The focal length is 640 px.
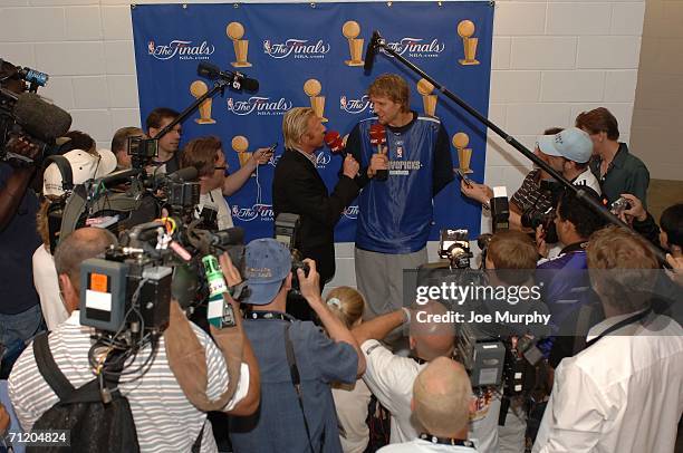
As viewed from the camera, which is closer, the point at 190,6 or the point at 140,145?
the point at 140,145

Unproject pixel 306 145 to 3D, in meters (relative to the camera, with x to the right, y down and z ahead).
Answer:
(-0.21, -0.49, 3.89)

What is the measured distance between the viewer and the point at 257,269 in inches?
89.5

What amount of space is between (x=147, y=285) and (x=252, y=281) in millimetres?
775

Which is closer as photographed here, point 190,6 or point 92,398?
point 92,398

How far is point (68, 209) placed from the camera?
2381mm

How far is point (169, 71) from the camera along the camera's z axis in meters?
4.39

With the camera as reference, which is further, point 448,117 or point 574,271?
point 448,117

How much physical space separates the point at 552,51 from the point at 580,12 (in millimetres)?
302

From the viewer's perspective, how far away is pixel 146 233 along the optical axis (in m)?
1.66

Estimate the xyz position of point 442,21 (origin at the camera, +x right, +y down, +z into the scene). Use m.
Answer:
(0.68, -1.38, 4.30)

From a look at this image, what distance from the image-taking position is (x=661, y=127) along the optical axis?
761 centimetres

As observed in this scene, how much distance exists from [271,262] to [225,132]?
2.44m

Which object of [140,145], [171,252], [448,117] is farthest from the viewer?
[448,117]

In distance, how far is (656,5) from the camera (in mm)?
7301

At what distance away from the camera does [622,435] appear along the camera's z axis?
6.68ft

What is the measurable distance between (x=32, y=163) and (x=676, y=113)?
23.5 feet

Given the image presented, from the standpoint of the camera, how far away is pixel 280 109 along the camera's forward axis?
445 centimetres

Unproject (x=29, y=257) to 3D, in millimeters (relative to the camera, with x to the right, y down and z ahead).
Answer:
(-1527, 150, 3127)

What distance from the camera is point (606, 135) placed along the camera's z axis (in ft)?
13.3

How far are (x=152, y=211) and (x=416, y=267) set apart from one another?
211 centimetres

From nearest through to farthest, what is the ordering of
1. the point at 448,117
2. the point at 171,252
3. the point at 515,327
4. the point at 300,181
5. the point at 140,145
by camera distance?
the point at 171,252 < the point at 515,327 < the point at 140,145 < the point at 300,181 < the point at 448,117

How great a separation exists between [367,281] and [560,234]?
66.0 inches
